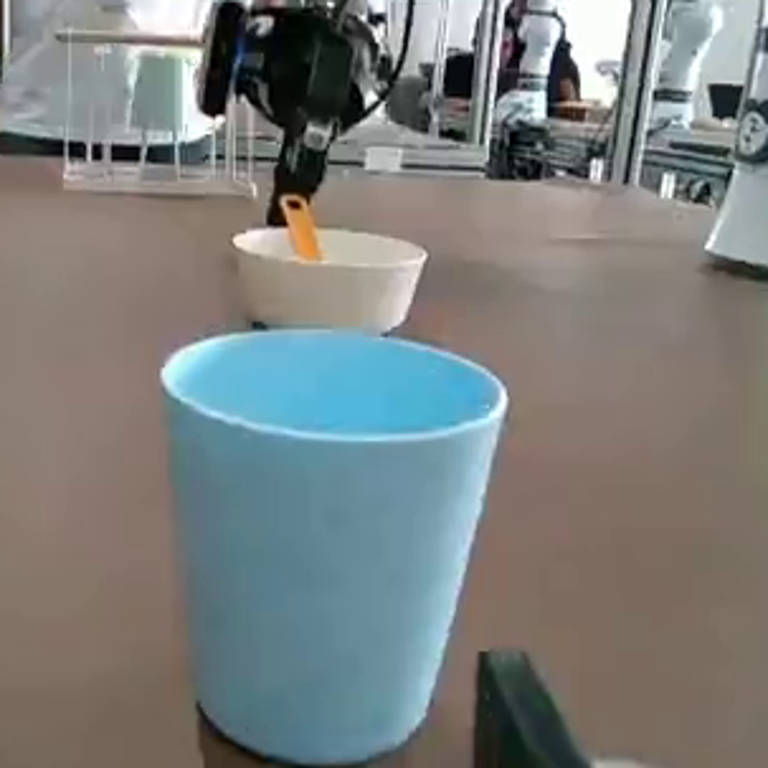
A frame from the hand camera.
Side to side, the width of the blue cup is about 62 mm.
